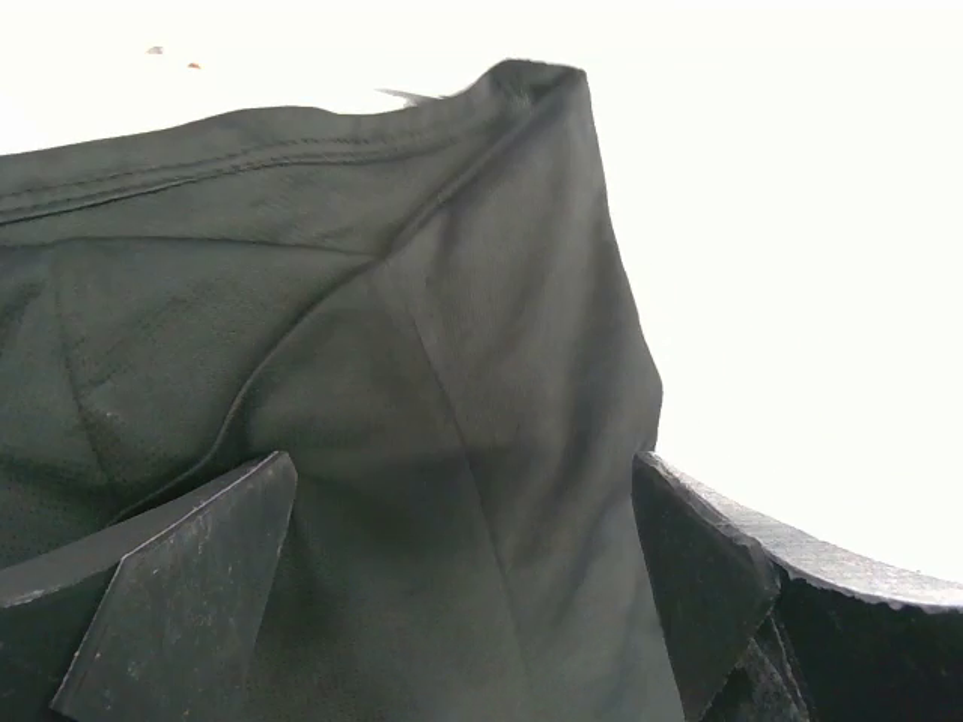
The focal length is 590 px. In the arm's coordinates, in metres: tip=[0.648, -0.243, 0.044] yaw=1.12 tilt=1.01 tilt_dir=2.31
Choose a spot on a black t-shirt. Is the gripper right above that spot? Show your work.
Black t-shirt: pixel (385, 300)
Going straight down, the gripper lands at: (423, 455)
Gap right in the image ≈ -0.015 m
Gap up in the image ≈ 0.042 m
Image right, in the arm's axes = (cos(yaw), sin(yaw)) = (cos(1.12), sin(1.12)) = (0.436, 0.900)
Image up, in the arm's axes = (-sin(yaw), cos(yaw)) = (-0.900, 0.436)
Move = gap right * image right + gap up * image up = -0.015 * (0.436, 0.900) + 0.042 * (-0.900, 0.436) = (-0.044, 0.005) m
Target = tip + move = (0.648, -0.243) + (-0.044, 0.005) = (0.604, -0.238) m
Length of the move = sqrt((-0.044)^2 + 0.005^2) = 0.044 m
Lined up (within 0.02 m)? 0.044 >= 0.02, so no
